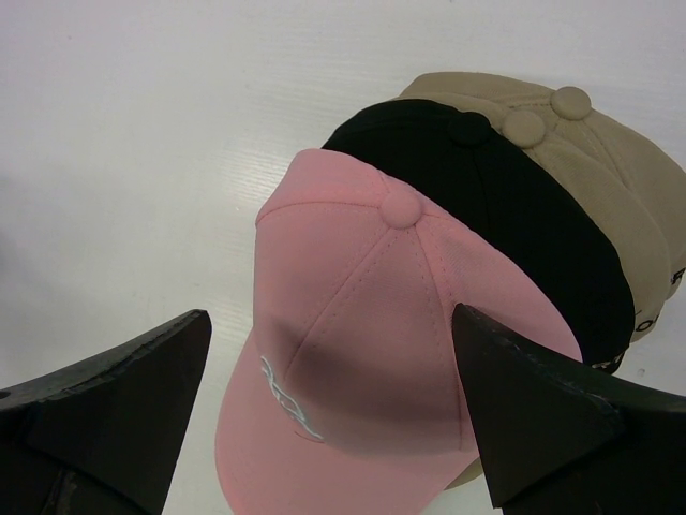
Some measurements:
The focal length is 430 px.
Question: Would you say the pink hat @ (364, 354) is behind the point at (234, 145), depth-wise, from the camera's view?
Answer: No

